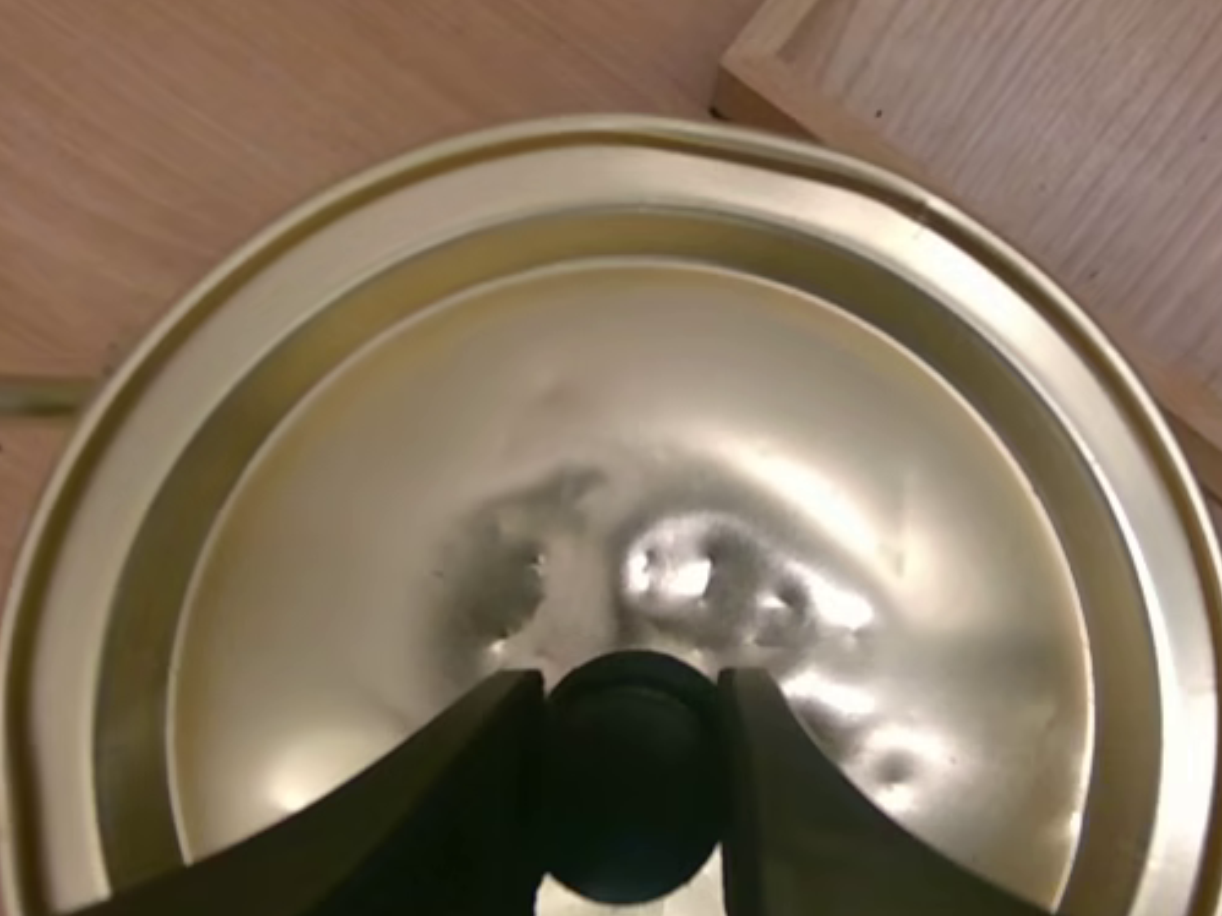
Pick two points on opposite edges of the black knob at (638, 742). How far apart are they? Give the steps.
Physical span: about 3.0 cm
Edge pixels: (619, 903), (649, 653)
Span in the image = sqrt((649 - 619)^2 + (903 - 653)^2) = 252 px
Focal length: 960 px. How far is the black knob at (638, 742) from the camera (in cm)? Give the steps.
Depth = focal length * physical span / span in the image = 960 * 3.0 / 252 = 11.4 cm
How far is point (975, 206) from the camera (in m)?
0.204
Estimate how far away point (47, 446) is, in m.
0.198
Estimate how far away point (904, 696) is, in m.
0.143
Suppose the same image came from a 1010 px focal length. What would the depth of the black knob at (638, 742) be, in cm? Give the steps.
Depth = focal length * physical span / span in the image = 1010 * 3.0 / 252 = 12.0 cm
